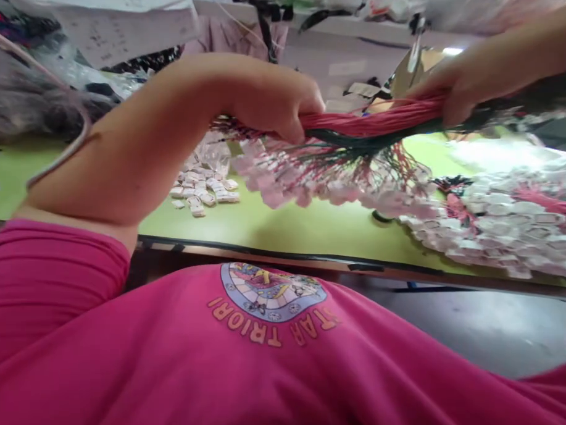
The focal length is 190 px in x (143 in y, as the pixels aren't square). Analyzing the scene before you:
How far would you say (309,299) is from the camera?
193 mm

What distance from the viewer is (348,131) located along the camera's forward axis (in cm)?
23.4

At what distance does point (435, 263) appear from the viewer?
19.59 inches

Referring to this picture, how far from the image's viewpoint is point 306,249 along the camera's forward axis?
0.421 m

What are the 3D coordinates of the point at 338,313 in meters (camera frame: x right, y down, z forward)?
(0.053, 0.132, 0.198)

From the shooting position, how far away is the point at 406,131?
10.22 inches

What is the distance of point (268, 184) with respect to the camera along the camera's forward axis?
0.857 ft

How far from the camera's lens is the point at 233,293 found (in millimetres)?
202

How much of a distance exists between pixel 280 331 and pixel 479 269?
0.612m

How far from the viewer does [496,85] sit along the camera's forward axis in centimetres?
19.8

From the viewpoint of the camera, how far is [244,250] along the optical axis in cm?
39.0

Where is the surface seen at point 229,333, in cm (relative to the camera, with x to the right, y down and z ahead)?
(-4.7, 14.1, 16.0)

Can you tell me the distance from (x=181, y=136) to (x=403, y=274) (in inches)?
21.55

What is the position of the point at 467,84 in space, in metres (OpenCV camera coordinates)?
(0.152, -0.143, 0.197)
